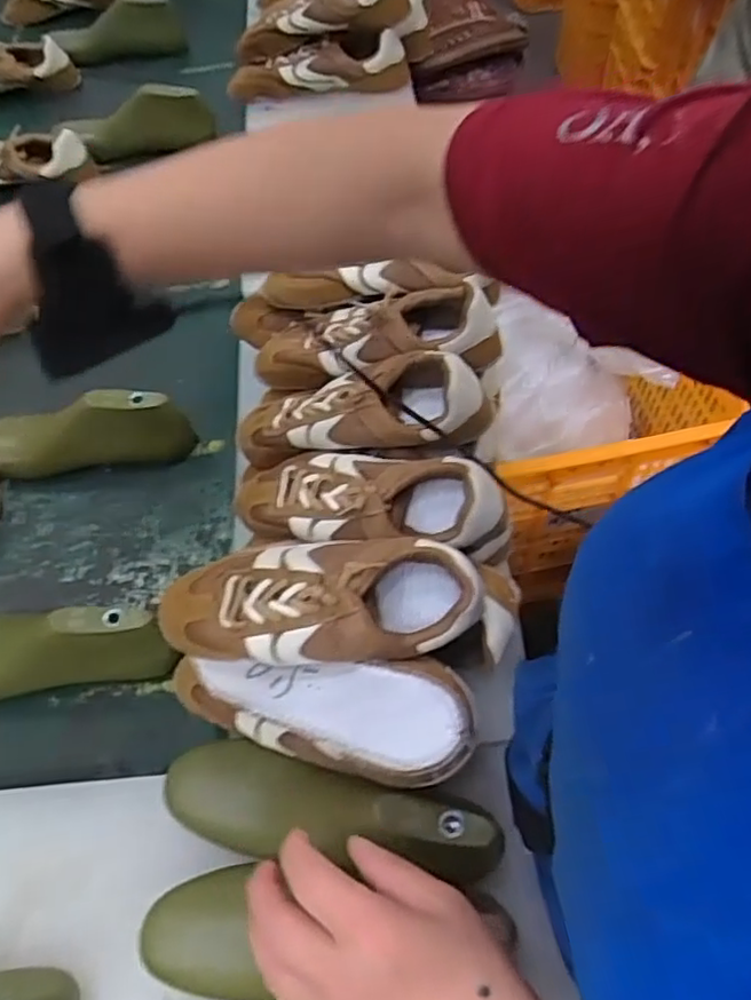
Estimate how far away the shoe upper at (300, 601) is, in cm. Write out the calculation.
Edge pixels: (157, 611), (484, 595)
Real size ≈ 22.9 cm
Apparent size = √((484 − 157)² + (611 − 595)²) = 327 px
Focal length ≈ 740 px
Depth = focal length × real size / apparent size = 740 × 22.9 / 327 = 51.8 cm
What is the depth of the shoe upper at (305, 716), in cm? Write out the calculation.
Edge pixels: (180, 701), (471, 703)
Real size ≈ 20.1 cm
Apparent size = √((471 − 180)² + (703 − 701)²) = 291 px
Depth = focal length × real size / apparent size = 740 × 20.1 / 291 = 51.1 cm
